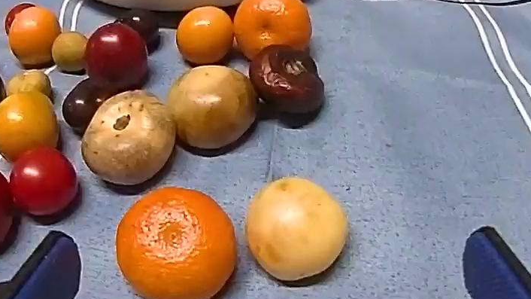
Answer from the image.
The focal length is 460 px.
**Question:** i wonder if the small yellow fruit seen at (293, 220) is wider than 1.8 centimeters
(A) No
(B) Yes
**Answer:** (B)

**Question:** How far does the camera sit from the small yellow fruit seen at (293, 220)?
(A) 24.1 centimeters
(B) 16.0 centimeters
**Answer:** (B)

